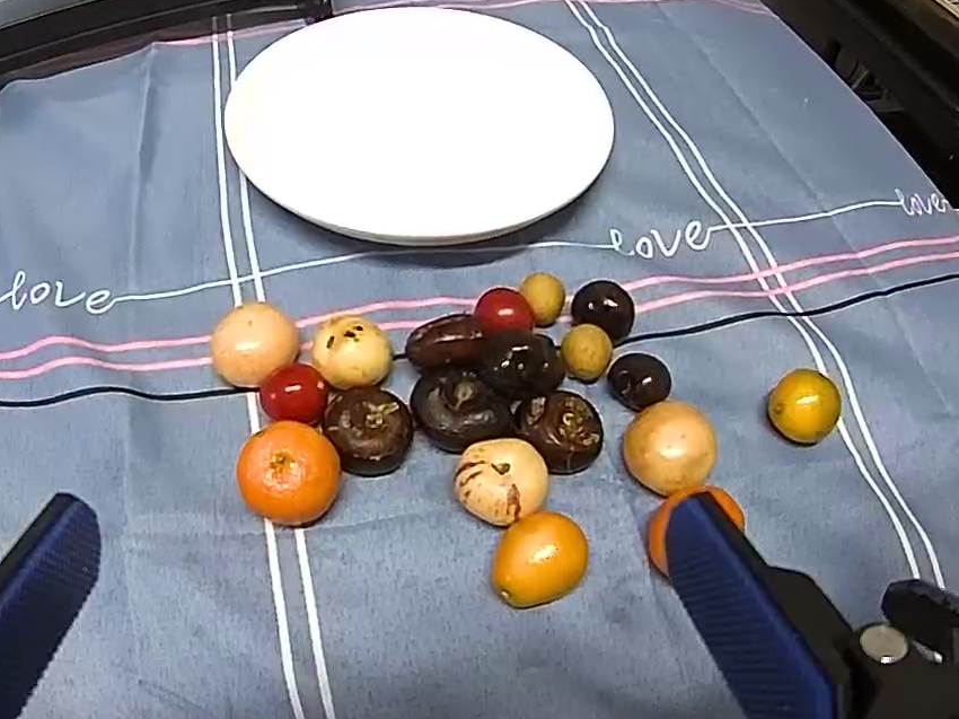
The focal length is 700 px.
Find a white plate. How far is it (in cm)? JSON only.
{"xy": [420, 124], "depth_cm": 47.1}
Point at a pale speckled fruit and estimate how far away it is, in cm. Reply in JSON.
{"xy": [502, 479], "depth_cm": 28.8}
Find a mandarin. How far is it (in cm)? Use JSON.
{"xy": [288, 473], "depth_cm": 28.7}
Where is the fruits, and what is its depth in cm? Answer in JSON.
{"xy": [472, 396], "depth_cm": 32.5}
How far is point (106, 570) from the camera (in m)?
0.283
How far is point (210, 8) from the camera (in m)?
0.537
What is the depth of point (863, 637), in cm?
6.4
